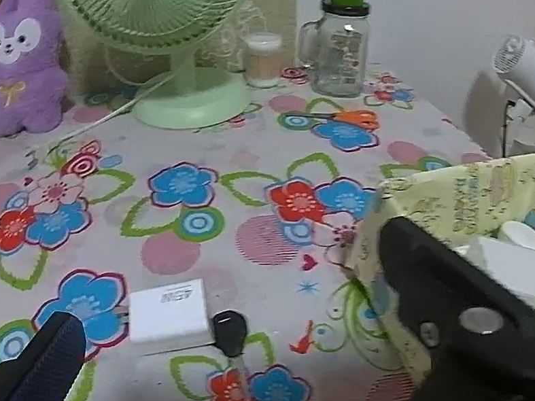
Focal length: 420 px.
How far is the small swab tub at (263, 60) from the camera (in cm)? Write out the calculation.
True size ≈ 8.4 cm
Edges: (263, 33), (263, 87)
Apparent size = 87 − 33 = 54 px
Distance from the camera = focal length × true size ÷ apparent size = 420 × 8.4 ÷ 54 = 65.3 cm
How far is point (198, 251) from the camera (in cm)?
36.3
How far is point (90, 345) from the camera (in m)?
0.28
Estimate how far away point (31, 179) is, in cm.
45.0
